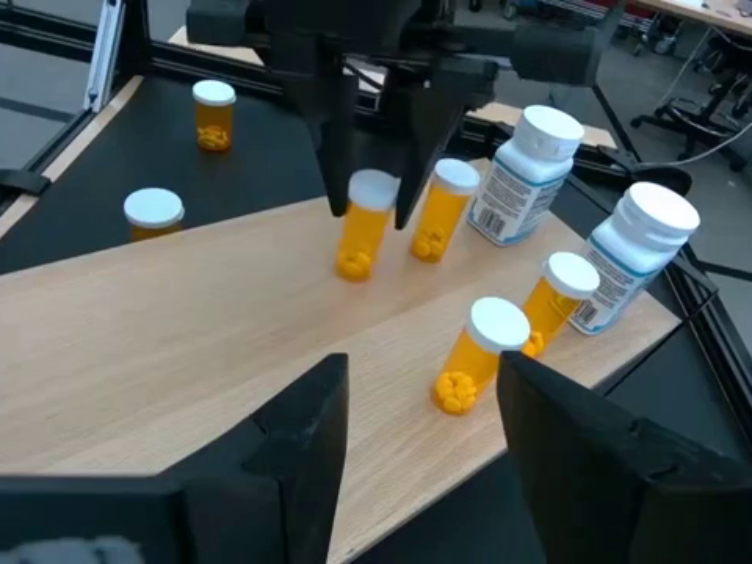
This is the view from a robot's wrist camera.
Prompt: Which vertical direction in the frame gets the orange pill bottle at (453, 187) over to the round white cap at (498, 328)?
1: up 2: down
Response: 2

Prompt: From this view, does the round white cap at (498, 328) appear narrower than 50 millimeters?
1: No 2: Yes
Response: 2

